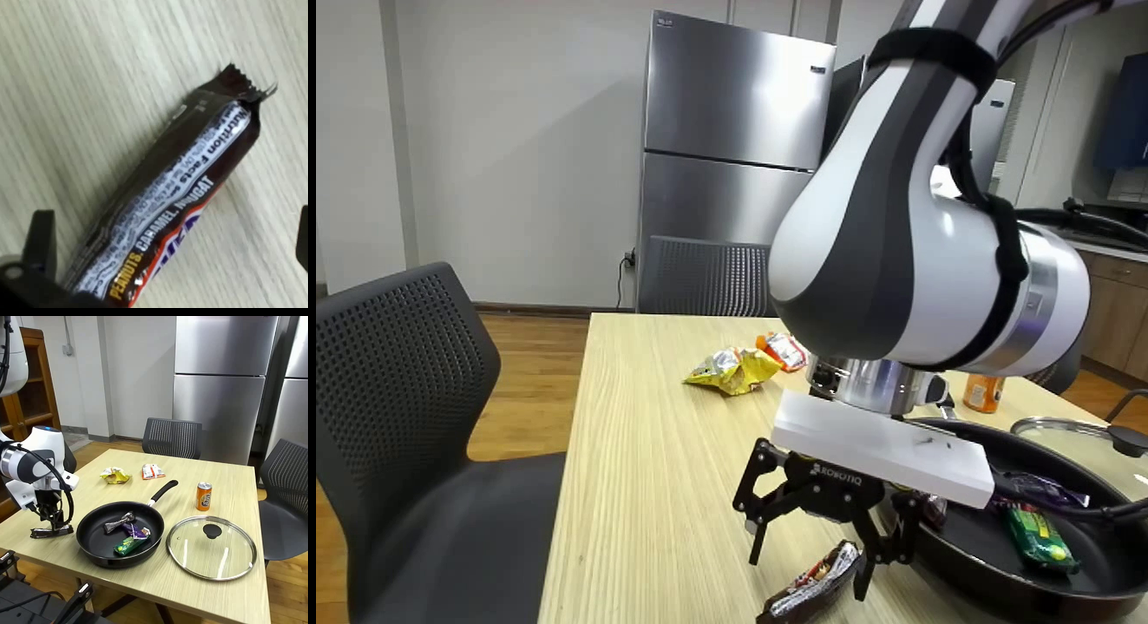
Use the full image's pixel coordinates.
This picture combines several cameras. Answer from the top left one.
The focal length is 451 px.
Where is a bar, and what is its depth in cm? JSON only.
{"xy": [165, 194], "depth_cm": 16.0}
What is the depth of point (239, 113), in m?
0.154
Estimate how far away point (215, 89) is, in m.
0.172
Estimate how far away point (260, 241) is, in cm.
19.6
